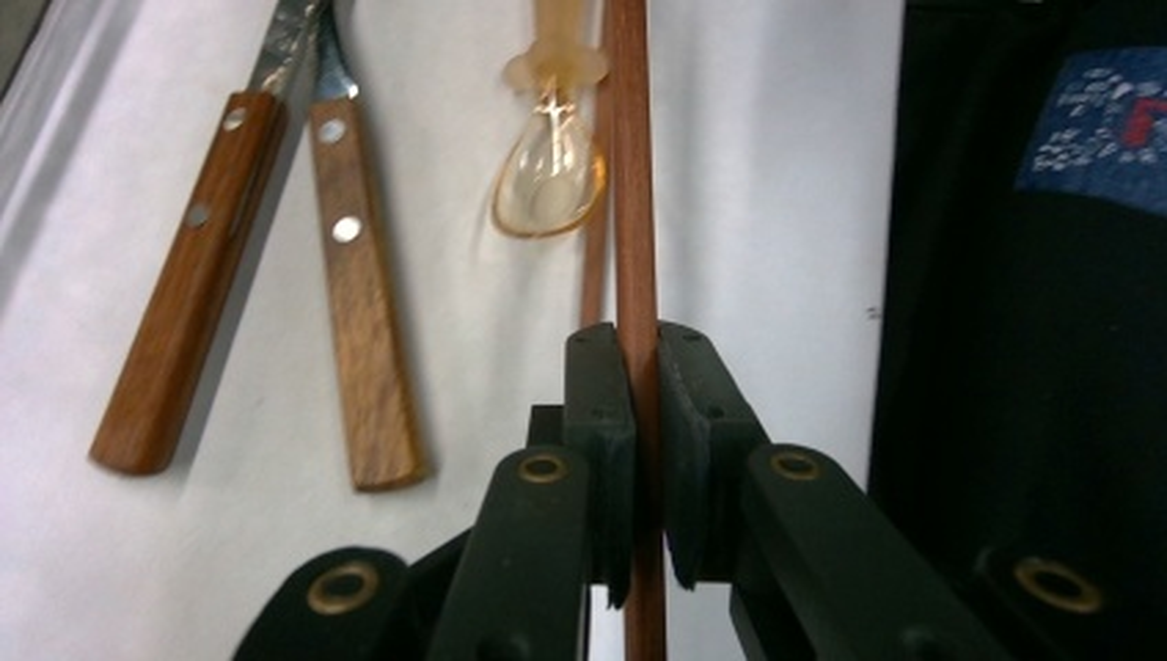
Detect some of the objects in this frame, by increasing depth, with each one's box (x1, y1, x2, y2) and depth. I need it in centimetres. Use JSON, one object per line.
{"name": "wooden handled knife", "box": [91, 0, 322, 474], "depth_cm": 13.2}
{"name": "wooden handled knife", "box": [308, 8, 427, 490], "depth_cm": 13.3}
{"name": "clear plastic spoon", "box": [493, 0, 608, 237], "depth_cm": 15.7}

